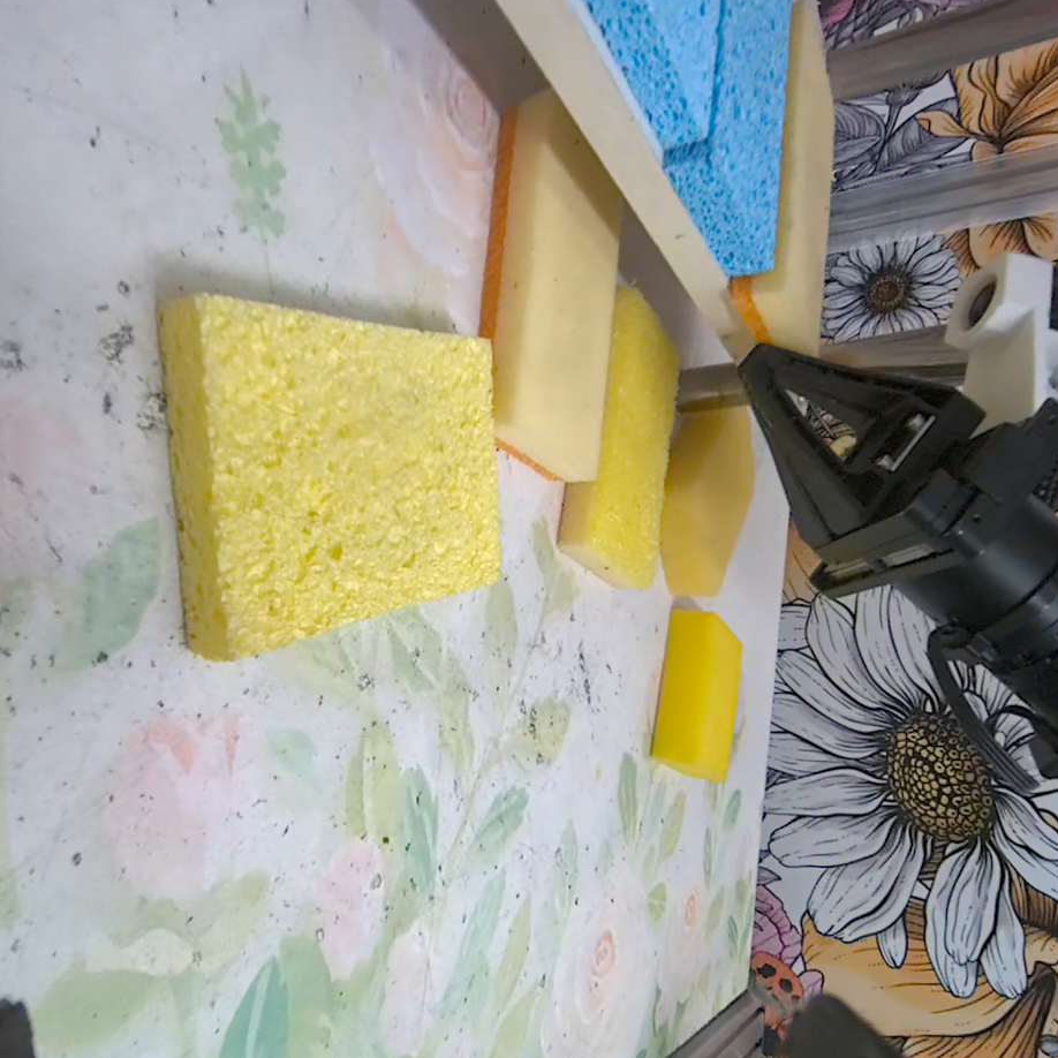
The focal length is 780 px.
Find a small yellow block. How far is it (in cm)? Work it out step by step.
Location: (700, 686)
Edges: (687, 774), (709, 612)
Span in pixels = sqrt((709 - 687)^2 + (774 - 612)^2) = 163 px
True span: about 8.9 cm
Distance from the camera = focal length * true span / span in pixels = 780 * 8.9 / 163 = 42.6 cm
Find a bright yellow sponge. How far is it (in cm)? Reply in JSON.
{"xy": [607, 519], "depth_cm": 33.8}
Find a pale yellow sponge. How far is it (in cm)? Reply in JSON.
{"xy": [323, 417], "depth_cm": 19.9}
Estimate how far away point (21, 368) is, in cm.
15.2
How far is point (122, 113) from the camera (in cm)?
16.6
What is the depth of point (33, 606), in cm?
15.6
